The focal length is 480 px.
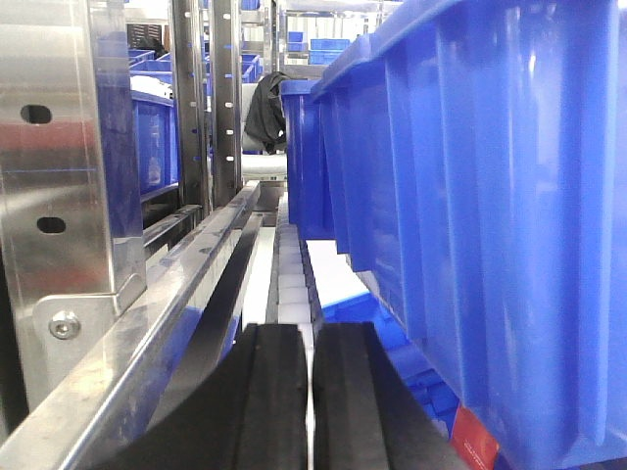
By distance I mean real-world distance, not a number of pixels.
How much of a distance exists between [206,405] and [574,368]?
13.7 centimetres

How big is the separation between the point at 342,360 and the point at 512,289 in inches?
3.82

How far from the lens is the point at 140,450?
6.7cm

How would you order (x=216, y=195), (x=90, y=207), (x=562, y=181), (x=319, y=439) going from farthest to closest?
(x=216, y=195)
(x=90, y=207)
(x=562, y=181)
(x=319, y=439)

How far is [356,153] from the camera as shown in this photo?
344 mm

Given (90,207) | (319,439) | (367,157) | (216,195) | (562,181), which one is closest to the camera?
(319,439)

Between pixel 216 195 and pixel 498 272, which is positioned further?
pixel 216 195

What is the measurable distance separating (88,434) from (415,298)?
162 mm

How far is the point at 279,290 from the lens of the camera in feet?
1.237

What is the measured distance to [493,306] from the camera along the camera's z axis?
0.181 m

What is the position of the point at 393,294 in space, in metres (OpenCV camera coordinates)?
(0.056, 0.049, 0.299)

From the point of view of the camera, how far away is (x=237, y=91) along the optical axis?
917 millimetres

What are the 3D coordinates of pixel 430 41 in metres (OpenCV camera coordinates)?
(0.050, -0.067, 0.191)

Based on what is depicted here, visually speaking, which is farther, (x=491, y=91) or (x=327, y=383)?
(x=491, y=91)

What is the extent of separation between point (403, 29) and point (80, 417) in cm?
19.8

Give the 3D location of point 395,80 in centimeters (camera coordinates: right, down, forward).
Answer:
(4.5, -6.4, 23.5)

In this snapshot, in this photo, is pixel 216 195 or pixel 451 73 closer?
pixel 451 73

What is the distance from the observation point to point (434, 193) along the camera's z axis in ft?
0.705

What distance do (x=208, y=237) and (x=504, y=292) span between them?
34.2 centimetres

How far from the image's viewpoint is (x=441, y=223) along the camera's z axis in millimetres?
210

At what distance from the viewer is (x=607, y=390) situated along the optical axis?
0.517ft

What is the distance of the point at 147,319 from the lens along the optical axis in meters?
0.231
